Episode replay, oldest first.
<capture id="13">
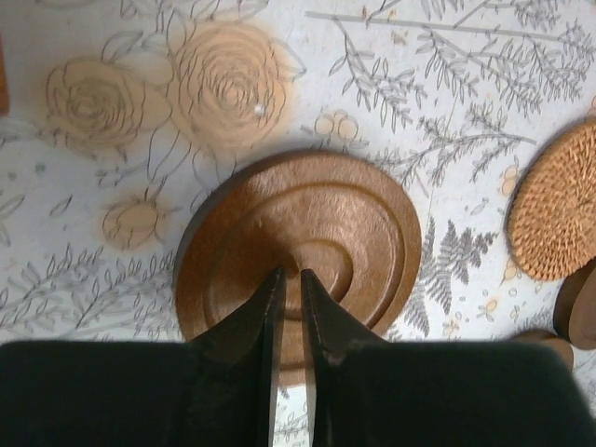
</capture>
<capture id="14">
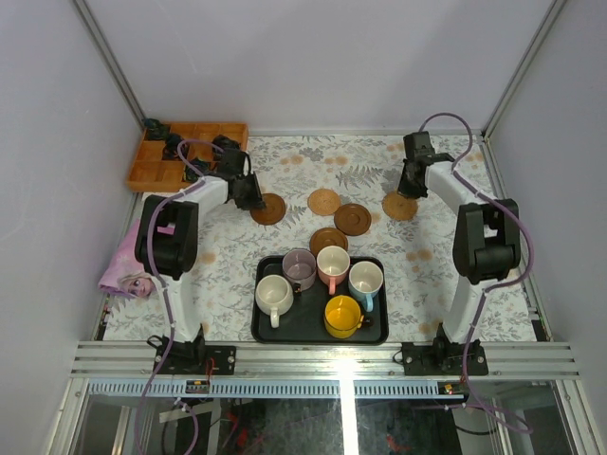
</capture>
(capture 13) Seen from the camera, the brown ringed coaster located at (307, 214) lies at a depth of 14 centimeters.
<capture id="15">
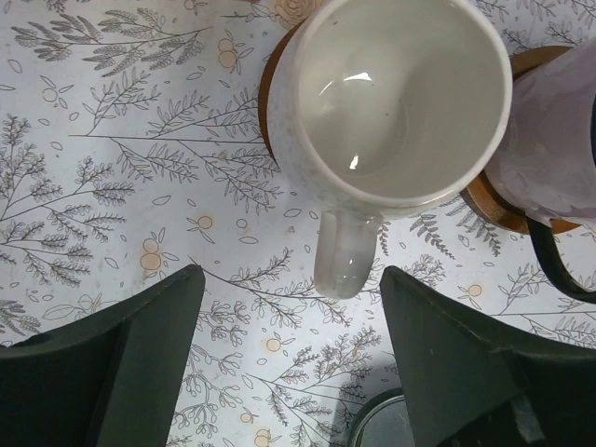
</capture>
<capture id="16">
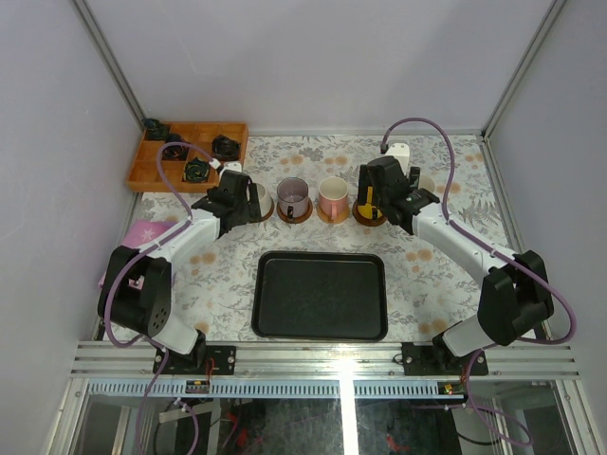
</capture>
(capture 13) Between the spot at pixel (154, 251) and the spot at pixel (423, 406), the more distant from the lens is the spot at pixel (154, 251).
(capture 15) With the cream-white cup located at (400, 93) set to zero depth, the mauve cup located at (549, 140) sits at -3 centimeters.
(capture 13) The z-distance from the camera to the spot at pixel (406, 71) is 14 centimeters.
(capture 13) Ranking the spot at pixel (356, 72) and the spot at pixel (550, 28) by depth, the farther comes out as the spot at pixel (550, 28).
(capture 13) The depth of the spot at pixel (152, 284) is 14 centimeters.
